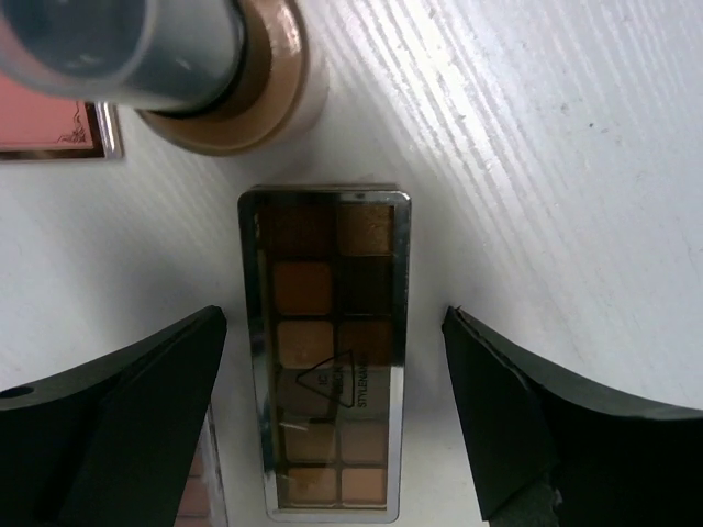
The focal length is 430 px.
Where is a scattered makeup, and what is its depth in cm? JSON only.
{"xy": [325, 249], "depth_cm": 13.4}
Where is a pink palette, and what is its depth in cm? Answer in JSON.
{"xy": [42, 126], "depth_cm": 12.1}
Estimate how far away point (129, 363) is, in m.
0.092
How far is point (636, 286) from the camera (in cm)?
14.3
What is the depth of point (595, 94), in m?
0.124
